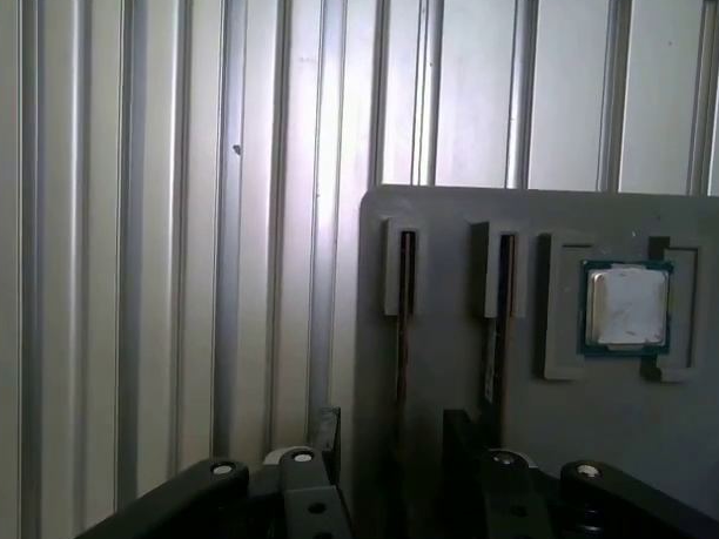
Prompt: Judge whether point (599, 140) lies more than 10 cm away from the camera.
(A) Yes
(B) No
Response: (A) Yes

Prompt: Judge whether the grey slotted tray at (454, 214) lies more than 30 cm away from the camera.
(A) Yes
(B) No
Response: (B) No

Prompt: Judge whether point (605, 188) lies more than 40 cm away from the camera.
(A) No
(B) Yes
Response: (A) No

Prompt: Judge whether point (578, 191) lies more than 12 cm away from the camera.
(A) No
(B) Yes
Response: (B) Yes

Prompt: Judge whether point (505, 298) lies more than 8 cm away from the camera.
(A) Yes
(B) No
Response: (A) Yes

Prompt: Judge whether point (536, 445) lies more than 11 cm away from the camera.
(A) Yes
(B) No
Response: (A) Yes

